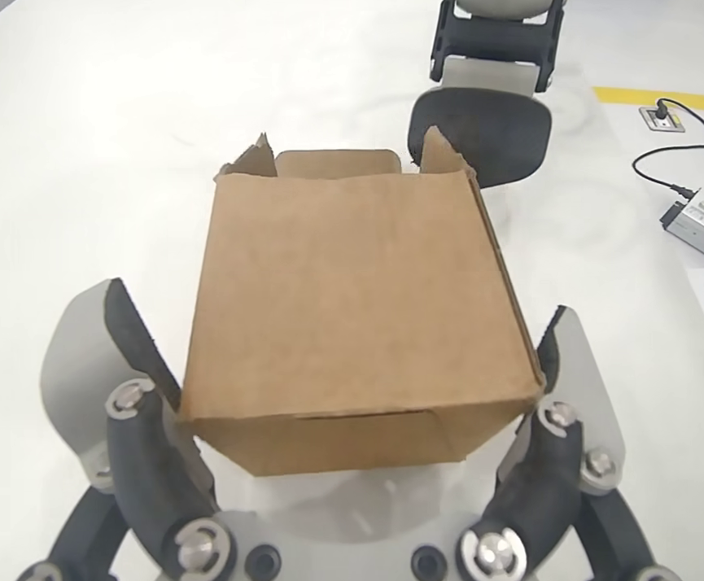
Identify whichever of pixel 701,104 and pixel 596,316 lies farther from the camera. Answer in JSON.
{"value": "pixel 701,104"}
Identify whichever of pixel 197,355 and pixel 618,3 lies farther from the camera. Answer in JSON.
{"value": "pixel 618,3"}
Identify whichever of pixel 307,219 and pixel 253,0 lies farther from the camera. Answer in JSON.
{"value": "pixel 253,0"}
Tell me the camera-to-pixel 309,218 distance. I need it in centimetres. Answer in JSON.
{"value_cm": 11.3}
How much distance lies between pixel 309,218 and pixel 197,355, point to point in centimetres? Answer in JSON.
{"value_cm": 4.9}
